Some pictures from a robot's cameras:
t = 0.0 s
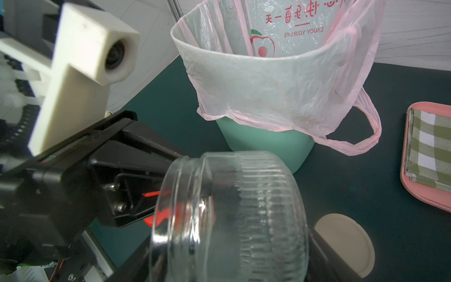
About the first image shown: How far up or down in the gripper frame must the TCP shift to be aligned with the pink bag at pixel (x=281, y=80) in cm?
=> 6.8 up
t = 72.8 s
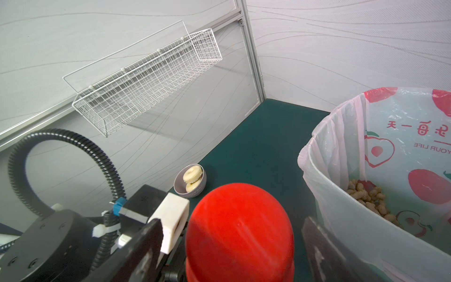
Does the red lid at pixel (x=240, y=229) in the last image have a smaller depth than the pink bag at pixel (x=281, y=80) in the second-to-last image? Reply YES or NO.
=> YES
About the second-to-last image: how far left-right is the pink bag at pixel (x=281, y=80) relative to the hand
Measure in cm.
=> 4.1 right
